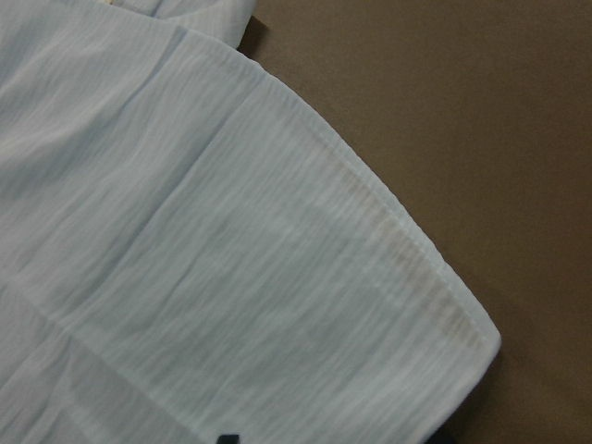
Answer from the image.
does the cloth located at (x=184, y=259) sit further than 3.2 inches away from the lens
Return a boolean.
True
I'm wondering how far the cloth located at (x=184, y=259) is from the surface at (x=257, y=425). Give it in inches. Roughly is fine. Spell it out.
Three inches
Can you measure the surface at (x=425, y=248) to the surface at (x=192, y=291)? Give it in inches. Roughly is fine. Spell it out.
Four inches
